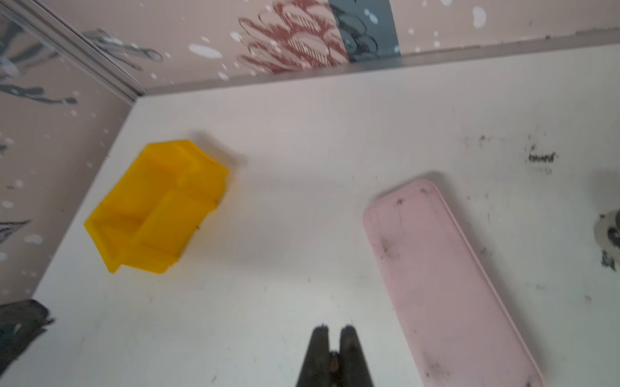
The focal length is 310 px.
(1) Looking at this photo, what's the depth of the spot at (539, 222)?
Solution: It's roughly 291 millimeters from the lens.
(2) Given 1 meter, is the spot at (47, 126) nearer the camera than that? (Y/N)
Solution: Y.
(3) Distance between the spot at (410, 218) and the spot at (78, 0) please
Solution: Close to 665 millimeters.
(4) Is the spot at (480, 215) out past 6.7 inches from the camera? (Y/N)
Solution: Y.
